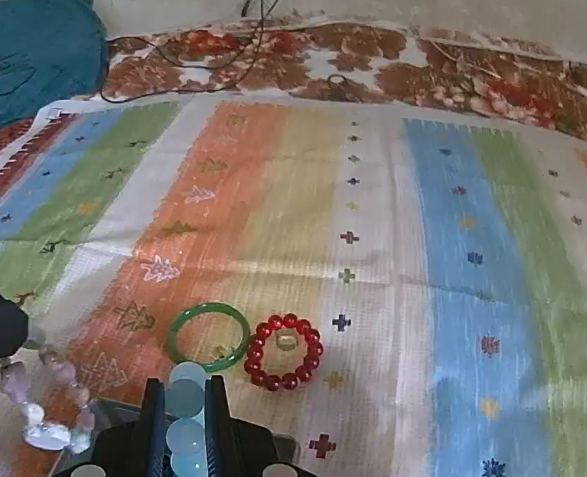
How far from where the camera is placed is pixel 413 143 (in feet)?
2.102

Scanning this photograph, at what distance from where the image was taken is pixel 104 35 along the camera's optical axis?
998mm

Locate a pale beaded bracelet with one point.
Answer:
(51, 399)

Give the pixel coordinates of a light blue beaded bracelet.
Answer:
(188, 436)

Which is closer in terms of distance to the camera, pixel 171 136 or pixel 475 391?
pixel 475 391

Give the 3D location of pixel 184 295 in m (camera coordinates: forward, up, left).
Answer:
(0.410, -0.055, 0.105)

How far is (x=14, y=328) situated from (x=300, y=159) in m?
0.513

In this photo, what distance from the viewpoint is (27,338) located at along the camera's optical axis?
0.120m

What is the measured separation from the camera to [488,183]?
0.563m

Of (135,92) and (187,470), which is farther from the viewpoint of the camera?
(135,92)

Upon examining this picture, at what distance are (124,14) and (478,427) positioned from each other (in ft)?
3.916

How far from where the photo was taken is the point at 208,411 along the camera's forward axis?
10.4cm

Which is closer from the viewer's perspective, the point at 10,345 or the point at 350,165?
the point at 10,345

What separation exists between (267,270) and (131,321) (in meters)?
0.142

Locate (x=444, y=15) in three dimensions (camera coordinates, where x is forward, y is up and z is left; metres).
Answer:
(0.884, 0.517, -0.377)

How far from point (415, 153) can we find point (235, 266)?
33.6 centimetres

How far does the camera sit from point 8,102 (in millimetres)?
772

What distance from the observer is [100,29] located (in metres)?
0.999

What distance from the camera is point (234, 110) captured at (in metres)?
0.722
